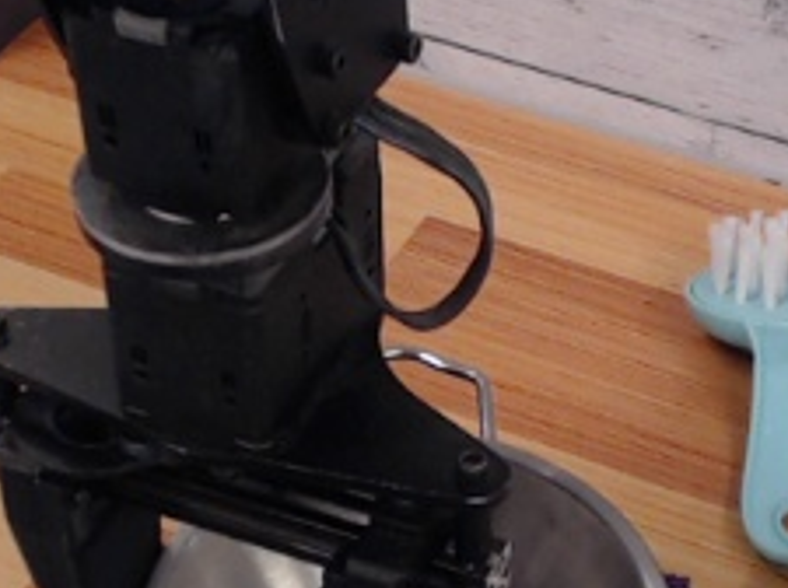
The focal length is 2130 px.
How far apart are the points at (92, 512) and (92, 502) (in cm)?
0.2
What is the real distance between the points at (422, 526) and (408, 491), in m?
0.010
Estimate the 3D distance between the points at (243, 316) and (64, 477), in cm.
6.1
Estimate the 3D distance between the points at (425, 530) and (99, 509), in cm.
6.9
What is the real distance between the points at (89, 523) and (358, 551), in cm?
6.0
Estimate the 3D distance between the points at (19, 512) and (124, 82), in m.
0.101
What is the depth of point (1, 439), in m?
0.373
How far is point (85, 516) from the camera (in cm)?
38.2
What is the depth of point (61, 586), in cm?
38.9
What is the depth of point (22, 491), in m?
0.375
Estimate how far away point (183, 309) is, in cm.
33.3
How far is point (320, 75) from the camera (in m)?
0.307
